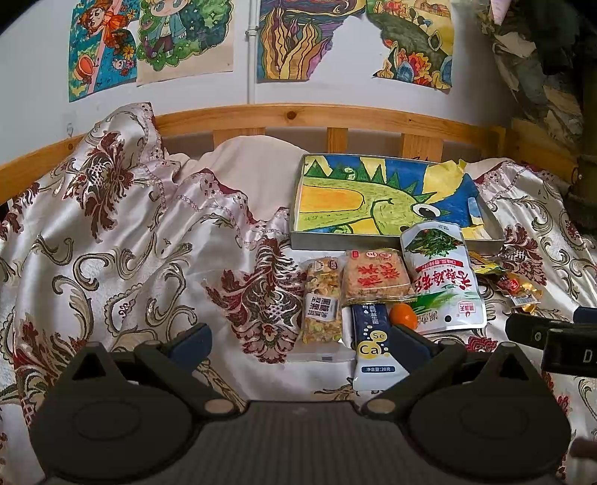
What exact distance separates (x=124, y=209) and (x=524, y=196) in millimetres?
745

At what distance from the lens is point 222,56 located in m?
0.509

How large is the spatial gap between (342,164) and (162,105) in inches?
18.59

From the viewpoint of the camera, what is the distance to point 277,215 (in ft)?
1.474

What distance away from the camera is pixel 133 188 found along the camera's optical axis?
0.377 metres

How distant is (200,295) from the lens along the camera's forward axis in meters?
0.263

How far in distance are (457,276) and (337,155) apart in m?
0.376

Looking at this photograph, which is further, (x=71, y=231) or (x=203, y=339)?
(x=71, y=231)

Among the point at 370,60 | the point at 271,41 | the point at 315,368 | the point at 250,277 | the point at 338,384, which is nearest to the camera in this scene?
the point at 338,384

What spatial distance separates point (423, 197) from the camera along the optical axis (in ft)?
1.615

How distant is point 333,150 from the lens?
60.2cm

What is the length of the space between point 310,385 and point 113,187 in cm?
38.1

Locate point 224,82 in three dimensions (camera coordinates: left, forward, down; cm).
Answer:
(18.5, 54.7, -42.3)

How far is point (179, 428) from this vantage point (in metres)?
0.048

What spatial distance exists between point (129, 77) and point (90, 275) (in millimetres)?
575

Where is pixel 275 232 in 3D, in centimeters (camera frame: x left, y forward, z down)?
(3.8, 41.5, -4.0)

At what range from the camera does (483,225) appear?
0.422 meters

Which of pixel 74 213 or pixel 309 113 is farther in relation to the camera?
pixel 309 113

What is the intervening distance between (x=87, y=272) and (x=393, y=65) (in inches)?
30.01

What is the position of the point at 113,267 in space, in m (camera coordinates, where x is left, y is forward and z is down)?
(0.235, 0.288, 0.011)

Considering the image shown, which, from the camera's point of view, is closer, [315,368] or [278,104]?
[315,368]

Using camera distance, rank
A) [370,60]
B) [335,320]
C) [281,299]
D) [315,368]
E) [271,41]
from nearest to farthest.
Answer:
[315,368]
[335,320]
[281,299]
[271,41]
[370,60]

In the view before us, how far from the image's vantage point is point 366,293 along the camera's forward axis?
0.296 m
